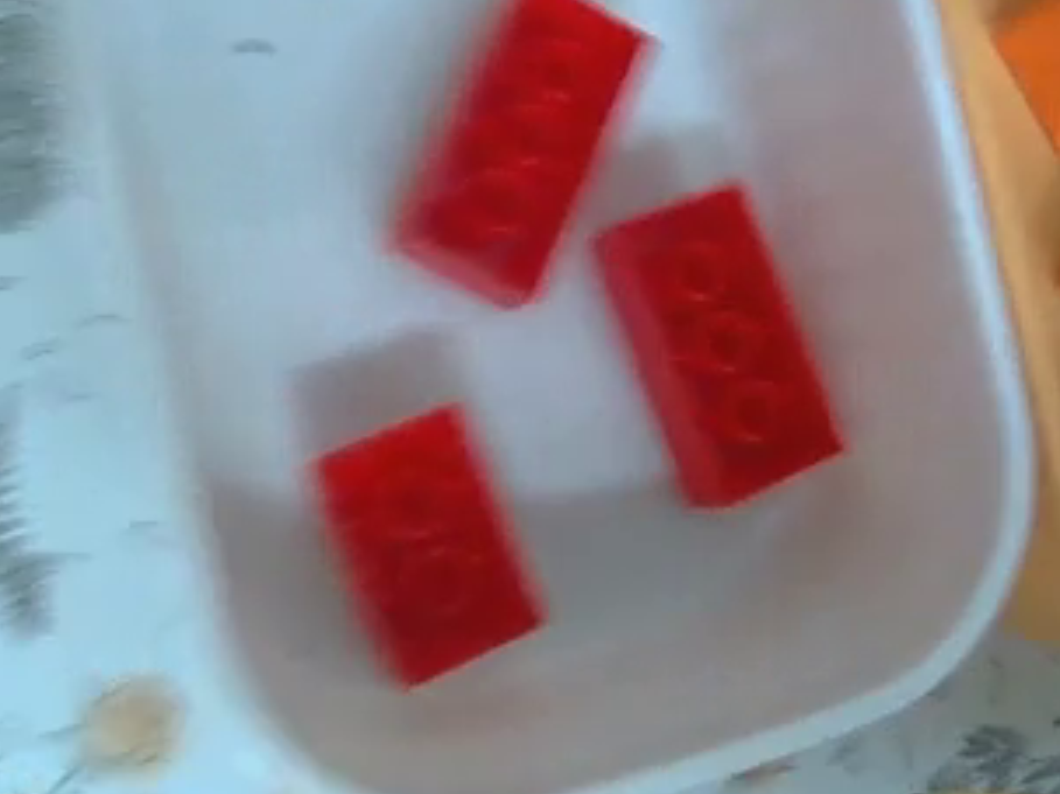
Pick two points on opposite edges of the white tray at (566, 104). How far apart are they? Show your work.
True size ≈ 16.5 cm
Edge pixels: (118, 215), (933, 14)
Size in pixels = sqrt((933 - 118)^2 + (215 - 14)^2) = 839 px
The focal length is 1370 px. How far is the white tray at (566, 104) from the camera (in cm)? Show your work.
Distance from the camera = focal length * true size / size in pixels = 1370 * 16.5 / 839 = 26.9 cm
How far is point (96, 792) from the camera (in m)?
0.268
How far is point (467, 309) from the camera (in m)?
0.296
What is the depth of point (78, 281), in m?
0.277
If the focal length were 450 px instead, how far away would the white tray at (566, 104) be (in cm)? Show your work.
Distance from the camera = focal length * true size / size in pixels = 450 * 16.5 / 839 = 8.8 cm
